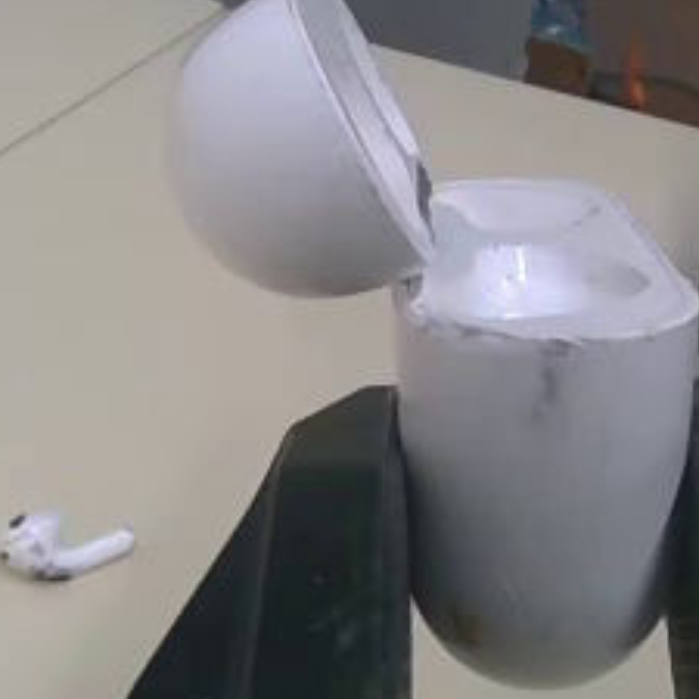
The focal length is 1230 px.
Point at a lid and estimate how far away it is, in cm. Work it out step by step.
Pixel: (293, 138)
Edges: (221, 19), (356, 289)
Size in pixels = sqrt((356 - 221)^2 + (289 - 19)^2) = 302 px
Real size: about 2.0 cm
Distance from the camera = focal length * real size / size in pixels = 1230 * 2.0 / 302 = 8.1 cm
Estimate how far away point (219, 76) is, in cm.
7.7
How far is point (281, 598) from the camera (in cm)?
6.8
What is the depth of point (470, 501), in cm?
7.9
